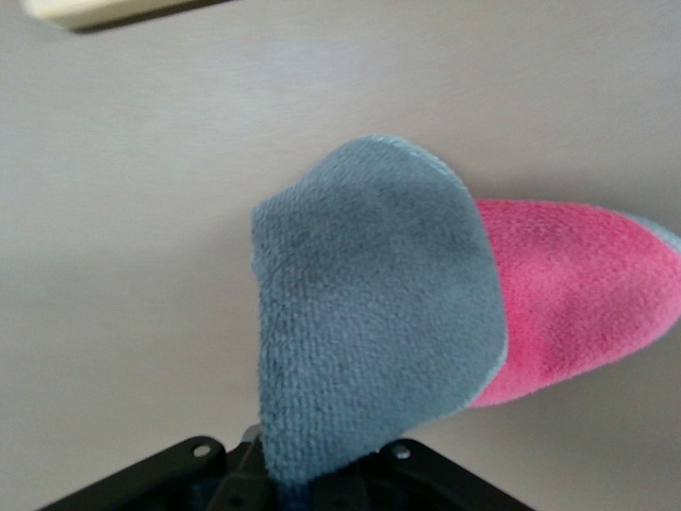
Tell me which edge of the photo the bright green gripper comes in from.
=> The gripper is black, not bright green, and it comes in from the bottom edge.
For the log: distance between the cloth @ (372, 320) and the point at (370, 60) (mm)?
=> Approximately 114 millimeters.
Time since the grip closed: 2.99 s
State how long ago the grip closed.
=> The grip closed 2.99 s ago.
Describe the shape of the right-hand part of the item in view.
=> It tapers towards a rounded tip on the right.
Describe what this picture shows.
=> A black gripper holds a fuzzy blue-grey and pink cloth above a plain pale surface, with part of a cream-coloured object at the top left.
